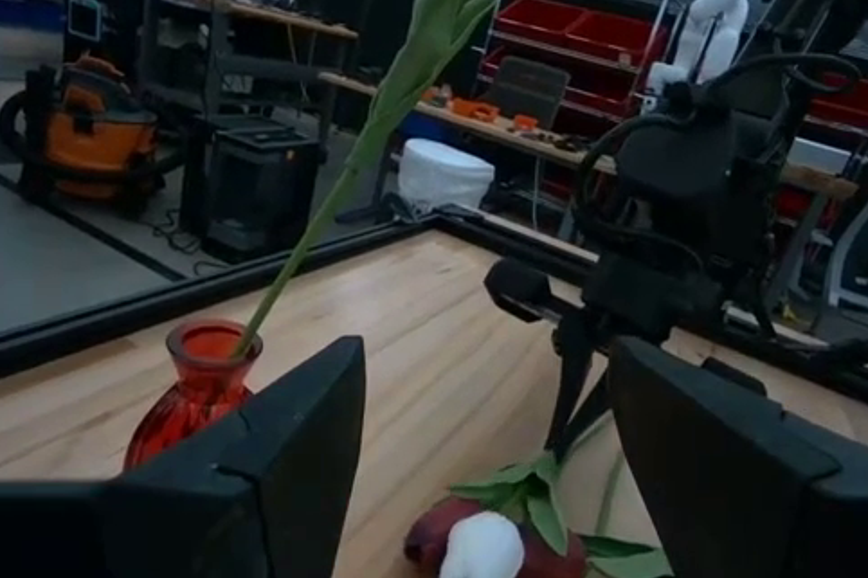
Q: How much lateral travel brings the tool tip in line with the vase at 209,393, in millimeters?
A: 102 mm to the left
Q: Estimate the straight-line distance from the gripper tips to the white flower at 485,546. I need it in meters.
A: 0.199 m
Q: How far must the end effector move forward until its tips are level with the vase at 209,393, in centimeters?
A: 10.5 cm
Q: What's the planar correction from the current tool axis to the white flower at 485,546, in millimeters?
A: 11 mm to the right / 162 mm down
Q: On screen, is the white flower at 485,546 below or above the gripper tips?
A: below
